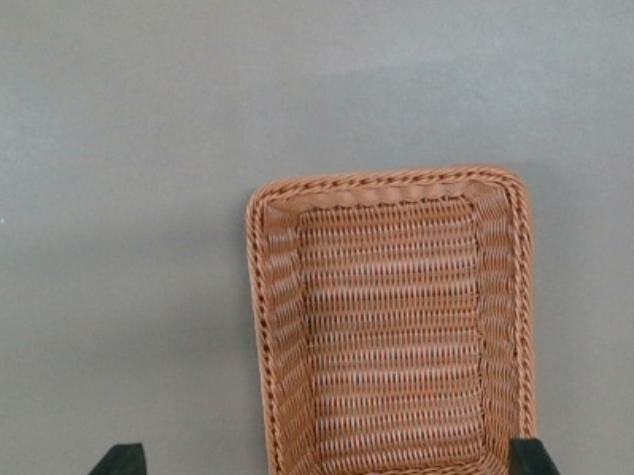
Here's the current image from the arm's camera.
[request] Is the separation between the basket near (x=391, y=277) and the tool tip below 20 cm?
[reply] no
